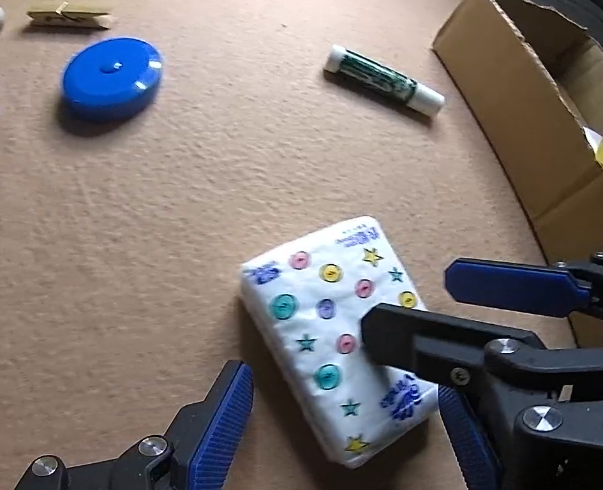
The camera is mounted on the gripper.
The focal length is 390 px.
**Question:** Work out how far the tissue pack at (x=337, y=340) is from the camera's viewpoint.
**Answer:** ~11.9 centimetres

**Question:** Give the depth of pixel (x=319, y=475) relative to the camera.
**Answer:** ~12.5 centimetres

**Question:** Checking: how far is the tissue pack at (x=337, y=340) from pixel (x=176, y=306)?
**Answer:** ~6.0 centimetres

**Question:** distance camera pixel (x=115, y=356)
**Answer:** ~12.4 centimetres

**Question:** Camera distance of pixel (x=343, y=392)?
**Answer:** ~11.4 centimetres

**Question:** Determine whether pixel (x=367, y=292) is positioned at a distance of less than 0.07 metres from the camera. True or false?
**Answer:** false

